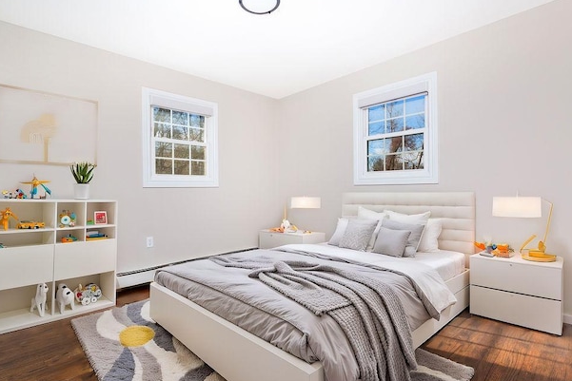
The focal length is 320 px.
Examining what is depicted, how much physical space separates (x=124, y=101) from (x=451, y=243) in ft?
12.5

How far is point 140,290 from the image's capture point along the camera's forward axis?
353cm

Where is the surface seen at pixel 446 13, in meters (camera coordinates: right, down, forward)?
(1.43, -1.57, 2.87)

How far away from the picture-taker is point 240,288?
1.91 metres

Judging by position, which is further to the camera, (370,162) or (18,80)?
(370,162)

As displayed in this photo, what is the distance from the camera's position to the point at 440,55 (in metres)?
3.42

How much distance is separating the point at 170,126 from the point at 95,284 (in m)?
2.00

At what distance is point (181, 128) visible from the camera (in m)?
4.11

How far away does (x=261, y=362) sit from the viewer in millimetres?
1542

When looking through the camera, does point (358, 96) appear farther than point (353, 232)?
Yes

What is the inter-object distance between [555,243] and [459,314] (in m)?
0.99

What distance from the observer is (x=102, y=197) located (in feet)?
11.0

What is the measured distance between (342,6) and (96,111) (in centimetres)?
265

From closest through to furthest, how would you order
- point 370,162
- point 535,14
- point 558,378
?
point 558,378 → point 535,14 → point 370,162

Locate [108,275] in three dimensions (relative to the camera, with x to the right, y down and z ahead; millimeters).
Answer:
(-1774, 849, 3162)

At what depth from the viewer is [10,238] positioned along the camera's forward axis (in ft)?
9.22

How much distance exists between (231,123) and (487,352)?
150 inches

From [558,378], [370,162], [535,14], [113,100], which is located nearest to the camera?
[558,378]

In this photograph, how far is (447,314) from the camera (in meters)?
2.59

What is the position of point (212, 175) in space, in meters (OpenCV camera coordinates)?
(-1.00, -0.21, 4.35)

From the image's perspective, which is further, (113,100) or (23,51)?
(113,100)

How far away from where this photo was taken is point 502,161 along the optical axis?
3.01 metres

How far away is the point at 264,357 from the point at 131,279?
2.51 m
